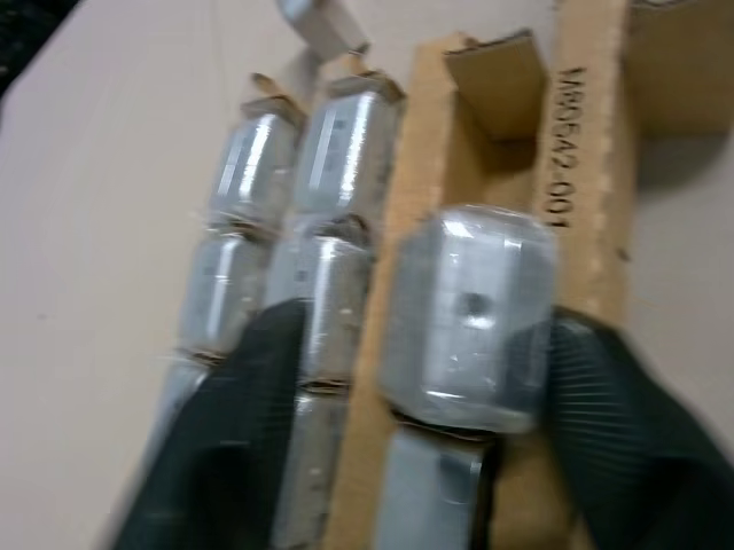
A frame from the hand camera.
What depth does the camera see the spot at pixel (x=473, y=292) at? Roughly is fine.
9 centimetres

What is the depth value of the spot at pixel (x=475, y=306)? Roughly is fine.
9 centimetres

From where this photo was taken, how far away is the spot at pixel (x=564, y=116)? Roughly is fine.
11 centimetres

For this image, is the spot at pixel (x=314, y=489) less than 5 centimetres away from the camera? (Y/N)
N

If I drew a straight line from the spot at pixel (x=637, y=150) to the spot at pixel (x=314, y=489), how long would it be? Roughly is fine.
13 centimetres

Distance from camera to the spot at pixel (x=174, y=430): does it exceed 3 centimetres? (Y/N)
Y

